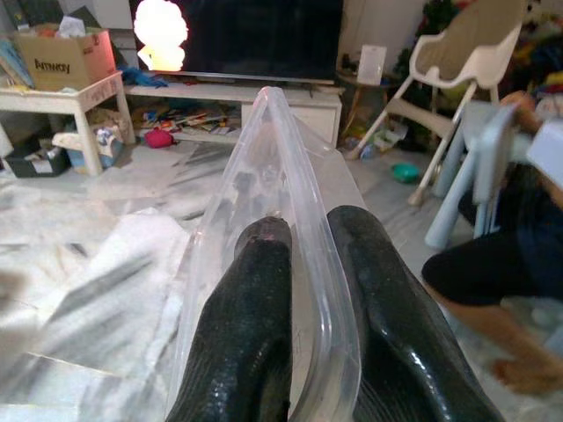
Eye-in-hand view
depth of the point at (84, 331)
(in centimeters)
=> Close to 100.1 cm.
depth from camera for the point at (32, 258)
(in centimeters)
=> 124.2 cm or so.
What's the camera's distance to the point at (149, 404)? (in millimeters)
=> The depth is 849 mm.
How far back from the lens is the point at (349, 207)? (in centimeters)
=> The point at (349, 207) sits about 8.7 cm away.
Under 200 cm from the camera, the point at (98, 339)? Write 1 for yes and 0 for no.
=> 1
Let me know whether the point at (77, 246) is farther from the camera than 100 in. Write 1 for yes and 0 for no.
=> 0
